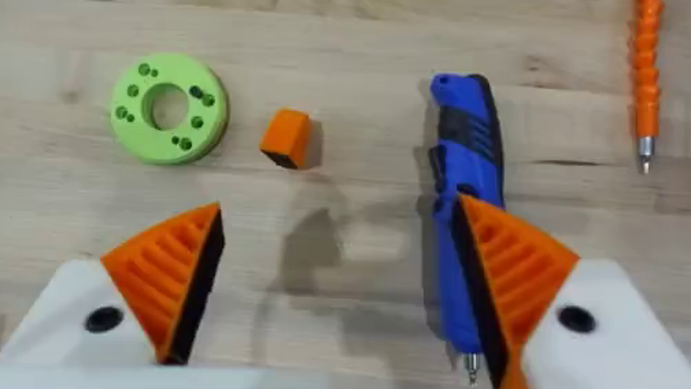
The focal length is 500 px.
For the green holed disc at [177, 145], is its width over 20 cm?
nope
